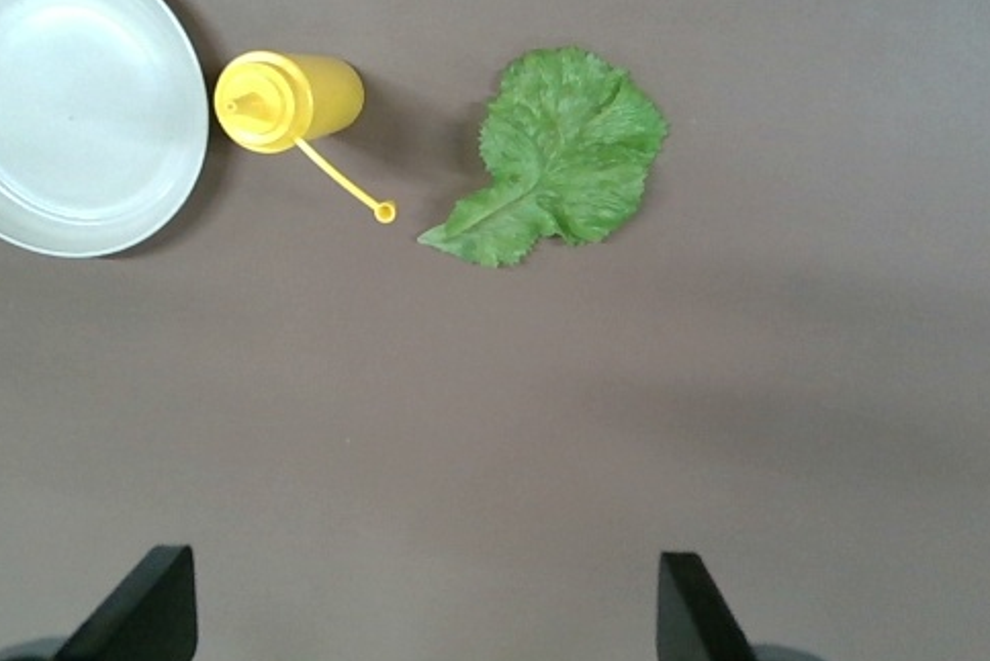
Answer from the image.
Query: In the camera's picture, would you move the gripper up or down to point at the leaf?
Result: up
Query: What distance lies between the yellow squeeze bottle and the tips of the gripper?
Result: 26.1 centimetres
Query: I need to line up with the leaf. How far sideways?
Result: 7.0 centimetres right
